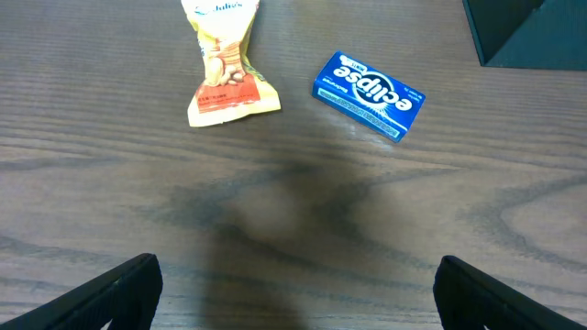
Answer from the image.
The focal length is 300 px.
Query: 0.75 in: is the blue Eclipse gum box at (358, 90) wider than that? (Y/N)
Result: Y
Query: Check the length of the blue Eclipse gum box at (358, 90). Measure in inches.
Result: 3.0 in
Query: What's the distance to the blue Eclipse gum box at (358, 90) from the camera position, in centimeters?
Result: 21.6 cm
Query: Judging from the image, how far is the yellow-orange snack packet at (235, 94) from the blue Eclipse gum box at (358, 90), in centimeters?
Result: 8.8 cm
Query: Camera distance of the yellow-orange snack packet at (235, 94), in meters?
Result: 0.210 m
